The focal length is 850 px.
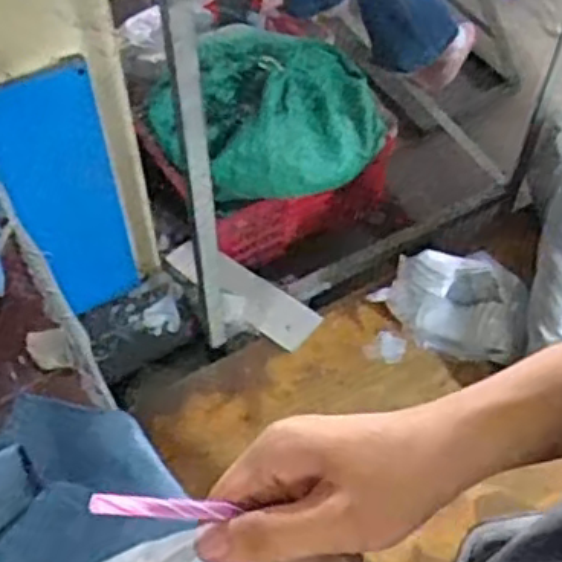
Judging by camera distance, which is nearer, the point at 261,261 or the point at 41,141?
the point at 41,141

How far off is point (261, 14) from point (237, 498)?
1753 millimetres

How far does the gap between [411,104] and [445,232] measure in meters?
0.36

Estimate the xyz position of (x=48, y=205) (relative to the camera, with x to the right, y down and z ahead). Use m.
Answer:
(-0.378, -0.123, 1.406)

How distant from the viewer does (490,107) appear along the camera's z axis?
79.92 inches

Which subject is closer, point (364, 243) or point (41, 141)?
point (41, 141)

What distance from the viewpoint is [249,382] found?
59.69 inches

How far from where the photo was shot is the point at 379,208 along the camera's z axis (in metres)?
1.72

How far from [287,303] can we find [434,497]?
1.24m

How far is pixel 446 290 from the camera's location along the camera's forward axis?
1429mm

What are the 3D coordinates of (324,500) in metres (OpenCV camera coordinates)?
(0.019, 0.096, 0.374)

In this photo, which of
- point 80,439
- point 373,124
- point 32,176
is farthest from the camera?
point 373,124

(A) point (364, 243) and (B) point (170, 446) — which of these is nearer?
(B) point (170, 446)

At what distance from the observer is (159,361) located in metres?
1.54

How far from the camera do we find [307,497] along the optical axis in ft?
1.24

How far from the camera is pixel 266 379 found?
1.52 meters

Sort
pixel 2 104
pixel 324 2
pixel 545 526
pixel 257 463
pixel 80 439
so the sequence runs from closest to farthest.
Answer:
1. pixel 257 463
2. pixel 545 526
3. pixel 80 439
4. pixel 2 104
5. pixel 324 2

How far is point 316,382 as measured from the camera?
1510 mm

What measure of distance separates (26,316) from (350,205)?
93.7 cm

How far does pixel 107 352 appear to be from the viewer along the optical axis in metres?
1.54

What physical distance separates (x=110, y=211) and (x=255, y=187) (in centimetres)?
29.7

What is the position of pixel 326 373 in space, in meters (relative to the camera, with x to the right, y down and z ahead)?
(0.081, 0.164, 1.515)

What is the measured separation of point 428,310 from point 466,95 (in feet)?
2.57
